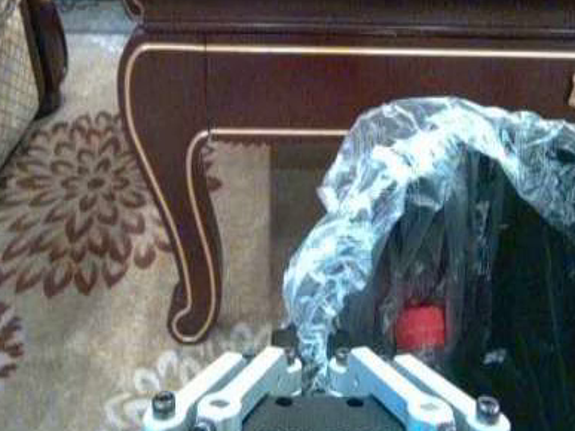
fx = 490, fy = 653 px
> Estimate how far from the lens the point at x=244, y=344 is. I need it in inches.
about 33.5 in
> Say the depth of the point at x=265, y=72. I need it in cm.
about 63.5 cm
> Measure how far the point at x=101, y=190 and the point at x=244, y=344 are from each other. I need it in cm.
about 50.5 cm
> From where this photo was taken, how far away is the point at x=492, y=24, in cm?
about 61.8 cm
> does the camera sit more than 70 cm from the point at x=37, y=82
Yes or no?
yes
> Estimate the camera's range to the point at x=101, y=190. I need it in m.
about 1.131 m
